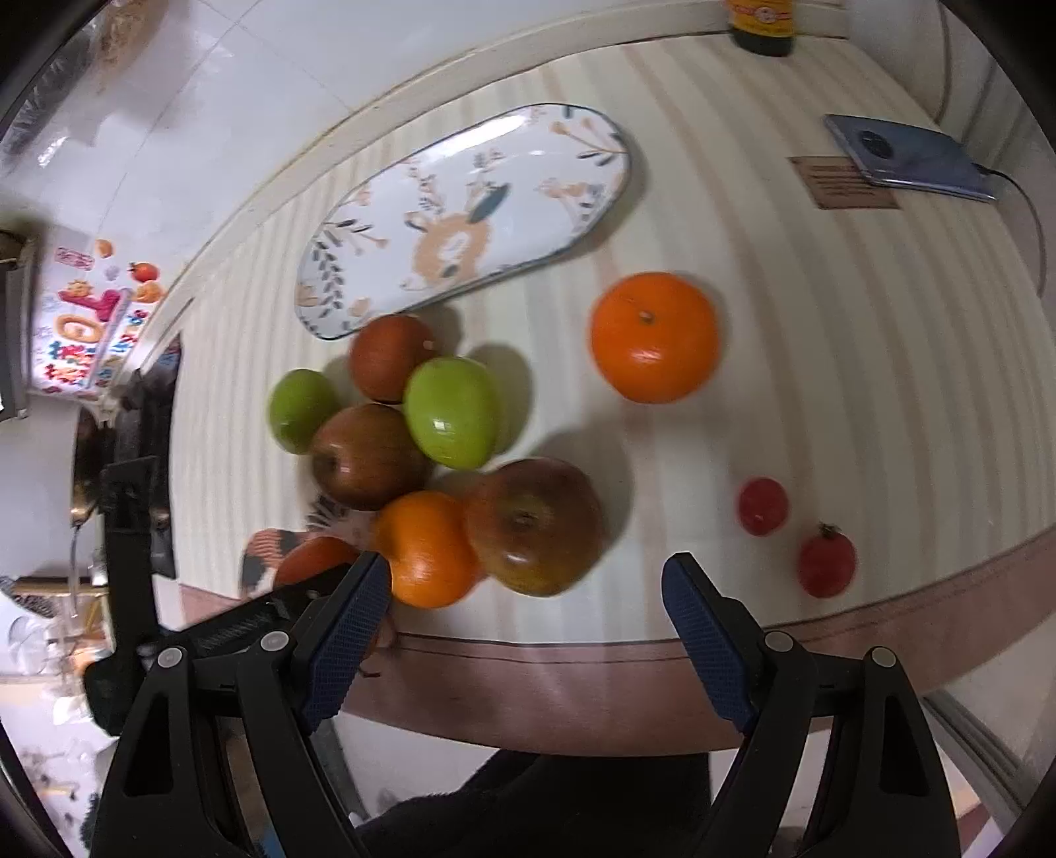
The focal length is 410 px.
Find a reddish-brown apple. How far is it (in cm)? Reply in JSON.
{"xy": [534, 524], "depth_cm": 16.2}
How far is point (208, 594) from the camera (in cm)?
36.2
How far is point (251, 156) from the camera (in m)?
0.297
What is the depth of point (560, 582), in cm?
16.8
